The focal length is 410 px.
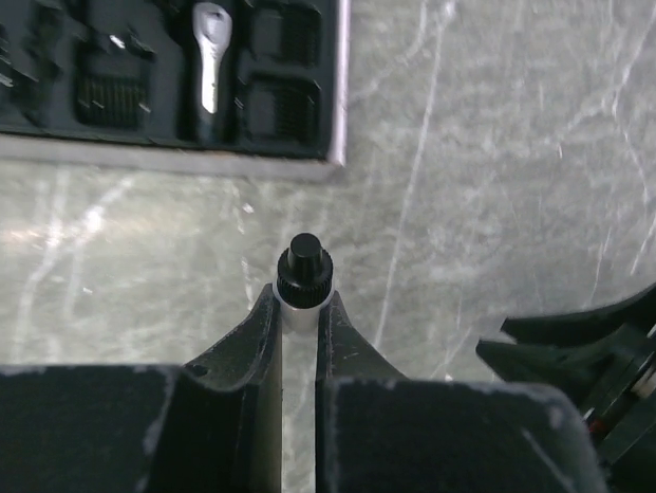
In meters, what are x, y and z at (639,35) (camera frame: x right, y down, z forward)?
(0.352, -0.238, 0.467)

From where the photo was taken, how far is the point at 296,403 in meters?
0.119

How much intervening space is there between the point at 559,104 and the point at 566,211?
0.373 ft

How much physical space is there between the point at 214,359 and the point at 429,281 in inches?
13.01

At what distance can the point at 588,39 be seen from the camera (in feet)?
1.476

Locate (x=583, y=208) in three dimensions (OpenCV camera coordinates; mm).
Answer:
(271, -40, 437)

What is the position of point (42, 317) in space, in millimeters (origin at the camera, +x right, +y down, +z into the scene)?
(-221, 55, 314)

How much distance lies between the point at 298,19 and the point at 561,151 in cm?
30.2

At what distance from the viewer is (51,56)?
0.277 metres

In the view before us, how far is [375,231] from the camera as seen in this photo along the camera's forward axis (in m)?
0.381

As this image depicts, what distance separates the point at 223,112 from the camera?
0.305m

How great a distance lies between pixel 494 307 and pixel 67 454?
421mm

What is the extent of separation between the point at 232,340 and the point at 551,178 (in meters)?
0.431

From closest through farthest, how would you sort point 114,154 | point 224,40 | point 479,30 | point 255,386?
point 255,386 < point 224,40 < point 114,154 < point 479,30

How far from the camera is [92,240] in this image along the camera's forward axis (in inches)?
12.80

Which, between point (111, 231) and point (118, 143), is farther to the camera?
point (111, 231)

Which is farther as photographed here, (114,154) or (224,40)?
(114,154)

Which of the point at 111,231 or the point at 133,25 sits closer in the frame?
the point at 133,25

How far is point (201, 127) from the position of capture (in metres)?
0.300

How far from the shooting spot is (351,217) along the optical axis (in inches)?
14.81

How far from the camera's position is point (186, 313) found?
0.339m

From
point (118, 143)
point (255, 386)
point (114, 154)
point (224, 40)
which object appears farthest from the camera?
point (114, 154)

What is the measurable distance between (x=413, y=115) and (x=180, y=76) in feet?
0.698
